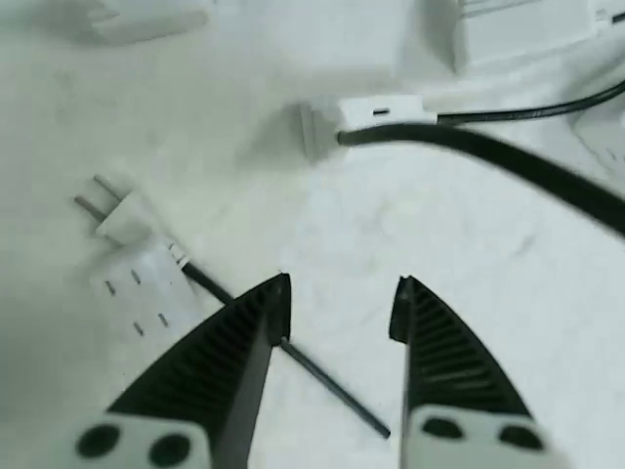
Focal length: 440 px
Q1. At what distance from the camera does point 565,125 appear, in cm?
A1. 20.5cm

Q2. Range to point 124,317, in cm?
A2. 17.8cm

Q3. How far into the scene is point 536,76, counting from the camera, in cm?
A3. 20.1cm

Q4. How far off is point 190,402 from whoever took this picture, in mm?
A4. 84mm

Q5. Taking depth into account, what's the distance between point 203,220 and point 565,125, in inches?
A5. 6.8in

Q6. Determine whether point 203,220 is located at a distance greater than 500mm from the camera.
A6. no

